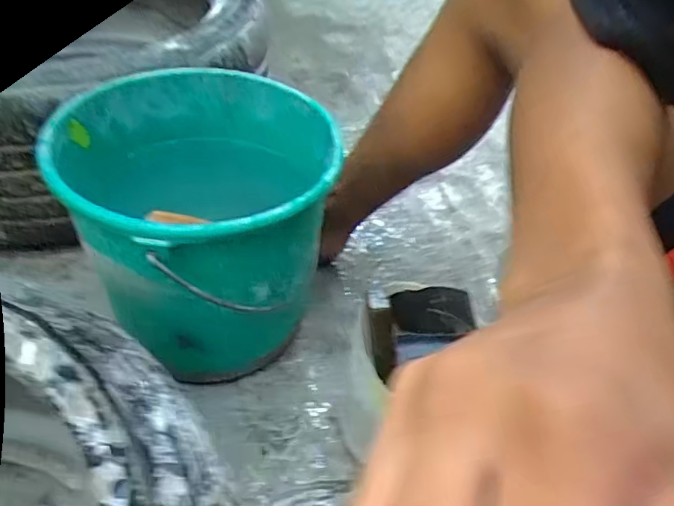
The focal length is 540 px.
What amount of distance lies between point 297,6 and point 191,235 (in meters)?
1.149

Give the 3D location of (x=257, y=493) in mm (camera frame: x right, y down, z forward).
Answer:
(-79, 239, 535)

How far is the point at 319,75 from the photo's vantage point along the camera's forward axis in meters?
1.161

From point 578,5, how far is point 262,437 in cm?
48.3

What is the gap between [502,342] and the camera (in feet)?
0.474

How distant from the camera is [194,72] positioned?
1.985ft

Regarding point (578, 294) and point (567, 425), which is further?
point (578, 294)

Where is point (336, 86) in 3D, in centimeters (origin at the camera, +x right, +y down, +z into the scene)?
(-0.1, -35.9, 115.7)

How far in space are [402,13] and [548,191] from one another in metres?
1.372

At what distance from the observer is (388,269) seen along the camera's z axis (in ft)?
2.566

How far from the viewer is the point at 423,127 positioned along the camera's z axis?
594mm

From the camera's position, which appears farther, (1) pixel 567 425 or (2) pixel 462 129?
(2) pixel 462 129

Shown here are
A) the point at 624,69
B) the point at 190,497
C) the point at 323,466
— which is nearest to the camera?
the point at 624,69

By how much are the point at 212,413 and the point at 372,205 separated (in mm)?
306

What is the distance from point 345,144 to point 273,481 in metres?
0.653

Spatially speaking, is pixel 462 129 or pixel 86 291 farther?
pixel 86 291

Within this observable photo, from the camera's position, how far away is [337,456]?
564 mm

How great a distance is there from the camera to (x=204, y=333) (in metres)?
0.548

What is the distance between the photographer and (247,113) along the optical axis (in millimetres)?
620

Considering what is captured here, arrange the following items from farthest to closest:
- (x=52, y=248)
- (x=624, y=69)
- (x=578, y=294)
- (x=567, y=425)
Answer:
(x=52, y=248), (x=624, y=69), (x=578, y=294), (x=567, y=425)

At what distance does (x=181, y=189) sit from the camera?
63.2 cm

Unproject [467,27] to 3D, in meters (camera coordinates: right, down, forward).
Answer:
(0.121, -0.210, 0.500)

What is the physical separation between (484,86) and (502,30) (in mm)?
60
